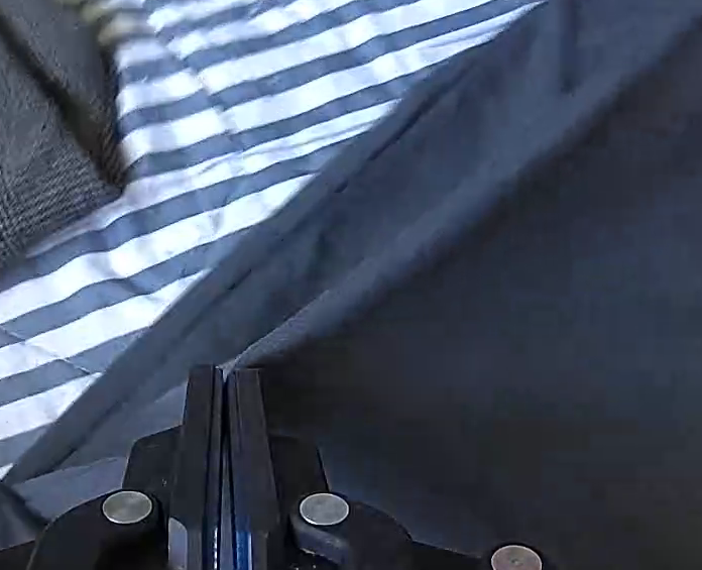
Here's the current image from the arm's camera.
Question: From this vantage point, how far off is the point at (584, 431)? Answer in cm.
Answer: 22

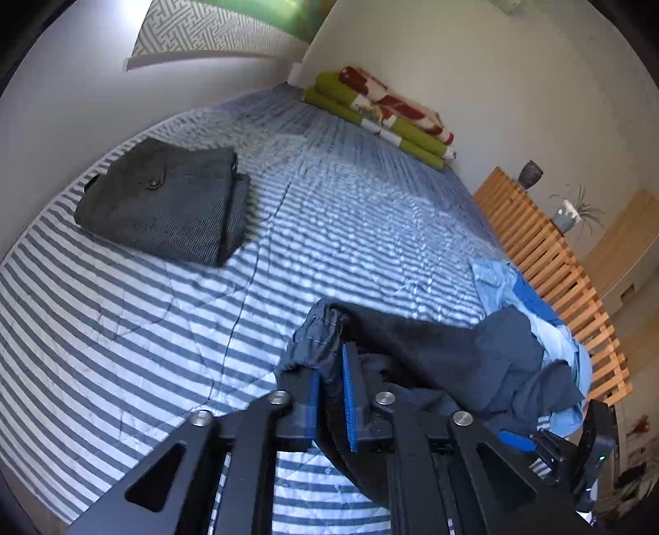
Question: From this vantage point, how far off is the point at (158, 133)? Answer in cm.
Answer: 42

